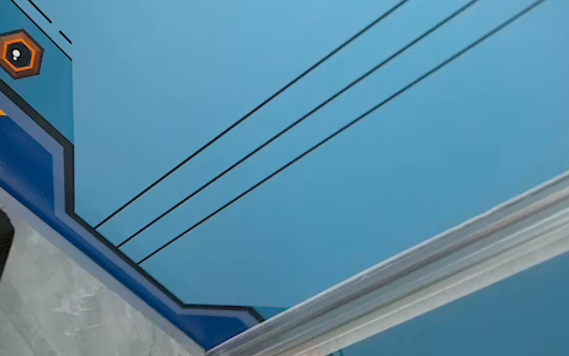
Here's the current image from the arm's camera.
1. Compute the depth of point (188, 109) in camera coordinates.
16.6in
2. Please compute the straight-line distance between point (414, 14) and point (543, 289).
11.4in
3. Tell me the distance between the camera and point (543, 289).
21.6in
4. Check if point (111, 190) is closer to camera than point (332, 4). Return a boolean.
False
5. Identify whichever of point (342, 240) and point (414, 14) lies farther from the camera.
Point (342, 240)
6. Any idea how far point (111, 190) is from point (35, 203)?
3.4in
